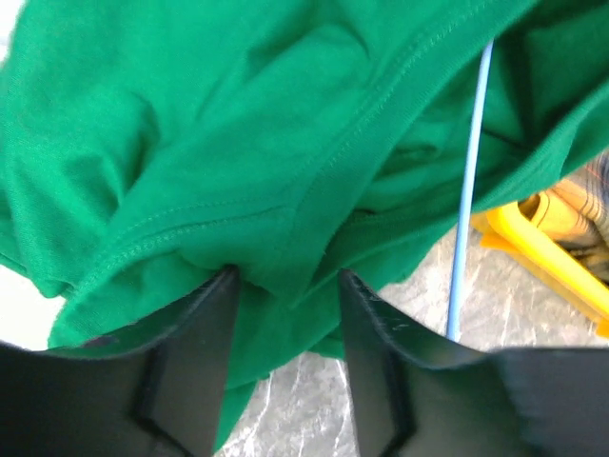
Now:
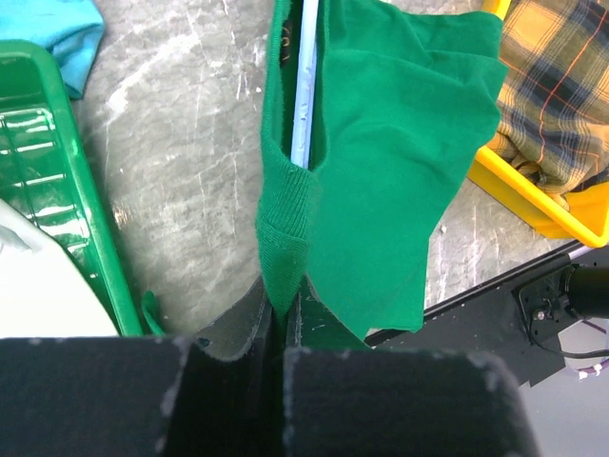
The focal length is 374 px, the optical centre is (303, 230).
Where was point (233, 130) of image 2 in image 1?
hidden
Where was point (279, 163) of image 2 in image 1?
moved
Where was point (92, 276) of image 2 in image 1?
out of view
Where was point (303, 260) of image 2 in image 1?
moved
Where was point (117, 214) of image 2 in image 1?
out of view
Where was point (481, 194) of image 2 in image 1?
[522, 277]
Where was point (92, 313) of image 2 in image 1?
out of view
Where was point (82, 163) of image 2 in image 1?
out of view
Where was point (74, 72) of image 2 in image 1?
out of view
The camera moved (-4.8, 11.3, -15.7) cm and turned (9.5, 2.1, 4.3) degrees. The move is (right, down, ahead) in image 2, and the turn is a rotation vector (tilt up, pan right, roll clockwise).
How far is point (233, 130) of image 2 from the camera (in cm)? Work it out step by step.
Same point in image 1: hidden, so can't triangulate
Depth by eye ≈ 33.5 cm
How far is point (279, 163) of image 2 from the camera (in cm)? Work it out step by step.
Same point in image 1: it moved, so can't triangulate
Depth by eye ≈ 10.4 cm
